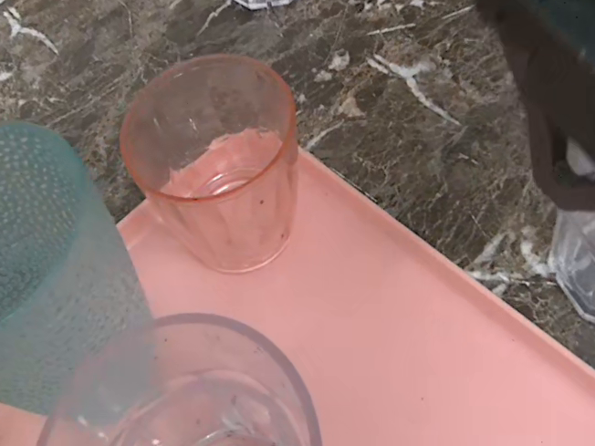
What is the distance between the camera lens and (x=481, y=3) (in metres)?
0.12

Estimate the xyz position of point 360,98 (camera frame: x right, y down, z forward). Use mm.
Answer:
(36, -68, 351)

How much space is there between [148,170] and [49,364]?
0.09m

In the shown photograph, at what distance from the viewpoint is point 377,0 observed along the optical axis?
15.33 inches

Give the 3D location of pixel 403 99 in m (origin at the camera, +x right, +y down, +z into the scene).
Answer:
(0.060, -0.067, 0.347)

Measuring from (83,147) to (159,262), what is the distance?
98 mm

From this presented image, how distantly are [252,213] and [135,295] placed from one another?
0.06 metres

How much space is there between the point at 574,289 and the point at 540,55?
0.18 metres

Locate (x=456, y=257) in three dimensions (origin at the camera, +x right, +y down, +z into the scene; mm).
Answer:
(75, 14, 296)

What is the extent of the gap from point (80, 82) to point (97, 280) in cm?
22.3

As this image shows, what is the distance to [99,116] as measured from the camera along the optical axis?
373mm

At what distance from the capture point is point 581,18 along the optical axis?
0.11m

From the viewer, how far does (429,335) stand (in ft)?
0.91

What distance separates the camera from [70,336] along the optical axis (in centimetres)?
20.4

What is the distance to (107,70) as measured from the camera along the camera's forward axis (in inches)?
15.38

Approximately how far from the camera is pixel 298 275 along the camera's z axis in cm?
29.8

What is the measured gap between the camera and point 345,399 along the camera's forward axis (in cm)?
26.9

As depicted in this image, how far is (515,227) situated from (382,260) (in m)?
0.07
